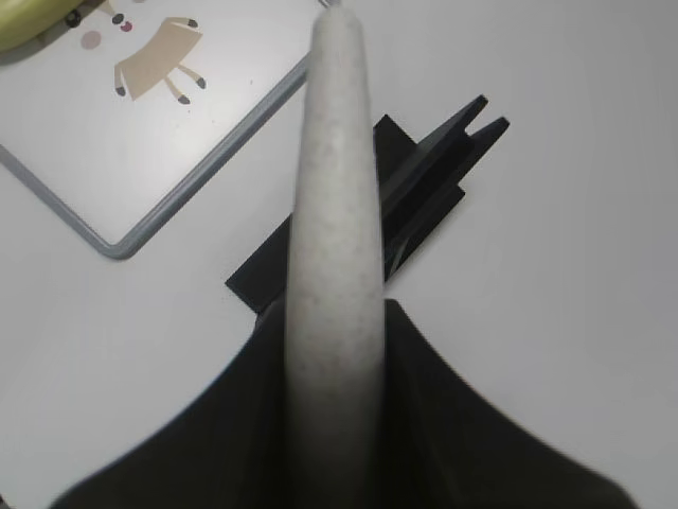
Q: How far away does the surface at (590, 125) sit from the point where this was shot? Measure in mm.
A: It's about 370mm away.
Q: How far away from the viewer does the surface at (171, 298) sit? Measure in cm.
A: Around 33.6cm.
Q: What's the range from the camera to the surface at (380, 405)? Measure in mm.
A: 93mm.
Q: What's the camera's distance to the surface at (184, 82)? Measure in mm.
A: 337mm or so.
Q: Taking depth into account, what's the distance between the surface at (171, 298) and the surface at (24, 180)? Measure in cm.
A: approx 11.4cm
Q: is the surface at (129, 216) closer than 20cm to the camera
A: no
